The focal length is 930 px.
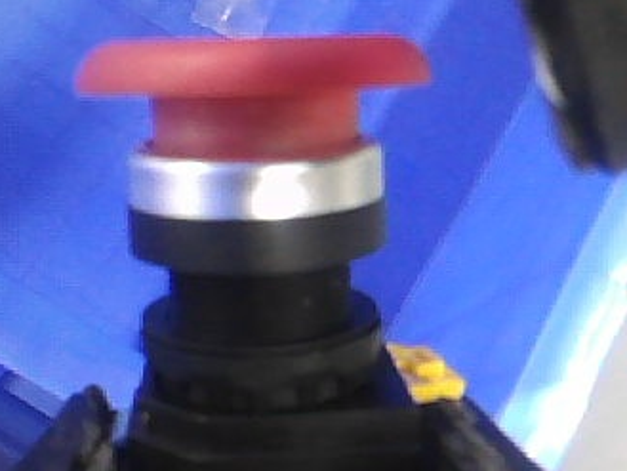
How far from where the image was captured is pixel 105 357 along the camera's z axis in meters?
0.181

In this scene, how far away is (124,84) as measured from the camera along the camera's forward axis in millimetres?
95

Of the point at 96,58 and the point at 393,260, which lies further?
the point at 393,260

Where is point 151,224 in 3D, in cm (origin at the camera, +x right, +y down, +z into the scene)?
(-1.7, -0.1, 10.0)

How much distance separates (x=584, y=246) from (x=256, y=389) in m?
0.128

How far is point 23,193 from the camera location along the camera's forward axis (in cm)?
35.3

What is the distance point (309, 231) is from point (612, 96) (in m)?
0.034

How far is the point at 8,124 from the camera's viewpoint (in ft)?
1.177

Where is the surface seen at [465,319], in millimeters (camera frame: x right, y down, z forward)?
(43, 24, 267)

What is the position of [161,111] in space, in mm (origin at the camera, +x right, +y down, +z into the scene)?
(-16, -13, 99)

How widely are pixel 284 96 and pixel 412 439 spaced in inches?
1.56

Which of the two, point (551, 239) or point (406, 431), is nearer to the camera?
point (406, 431)

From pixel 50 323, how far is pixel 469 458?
11.0cm

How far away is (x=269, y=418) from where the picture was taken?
0.100 m

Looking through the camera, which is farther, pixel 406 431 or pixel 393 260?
pixel 393 260

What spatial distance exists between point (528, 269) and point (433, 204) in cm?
15.0

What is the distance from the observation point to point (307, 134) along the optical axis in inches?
3.84

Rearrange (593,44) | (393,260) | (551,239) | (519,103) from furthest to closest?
(519,103) > (393,260) > (551,239) > (593,44)

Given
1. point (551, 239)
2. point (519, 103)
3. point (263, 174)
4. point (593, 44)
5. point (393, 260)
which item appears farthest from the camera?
point (519, 103)

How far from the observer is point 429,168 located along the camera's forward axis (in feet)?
1.286

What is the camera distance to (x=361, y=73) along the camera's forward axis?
9.5cm

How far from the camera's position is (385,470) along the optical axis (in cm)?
10.2

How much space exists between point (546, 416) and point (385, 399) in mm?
100
